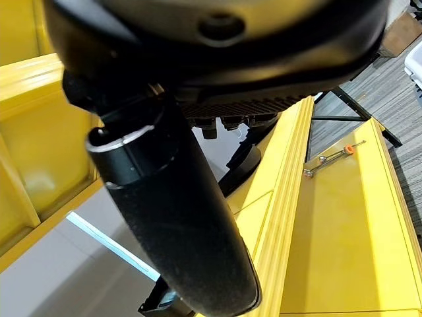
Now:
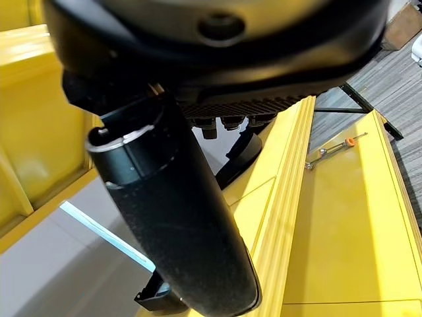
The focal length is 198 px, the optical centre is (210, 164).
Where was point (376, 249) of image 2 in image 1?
[376, 258]
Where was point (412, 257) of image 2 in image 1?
[410, 265]
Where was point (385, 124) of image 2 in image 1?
[383, 131]
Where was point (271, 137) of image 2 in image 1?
[270, 147]
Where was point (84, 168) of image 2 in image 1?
[89, 179]
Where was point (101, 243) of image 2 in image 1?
[105, 252]
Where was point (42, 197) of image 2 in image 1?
[49, 209]
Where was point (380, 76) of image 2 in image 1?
[378, 84]
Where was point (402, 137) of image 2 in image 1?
[401, 144]
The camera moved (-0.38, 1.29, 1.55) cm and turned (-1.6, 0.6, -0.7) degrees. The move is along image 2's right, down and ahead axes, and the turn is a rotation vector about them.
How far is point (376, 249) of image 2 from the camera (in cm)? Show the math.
Same point in image 1: (376, 258)
Lens distortion: small
Without the rotation = (376, 258) rotated by (1.6, -0.6, 0.7) degrees = (369, 252)
Shift in x = 369 - 376 = -7 px, too small to triangulate
Depth by eye ≈ 45.1 cm
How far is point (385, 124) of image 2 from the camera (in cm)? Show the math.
Same point in image 1: (383, 131)
Lens distortion: small
Without the rotation = (383, 131) rotated by (1.6, -0.6, 0.7) degrees = (381, 128)
Shift in x = 381 - 385 = -4 px, too small to triangulate
Depth by eye ≈ 84.3 cm
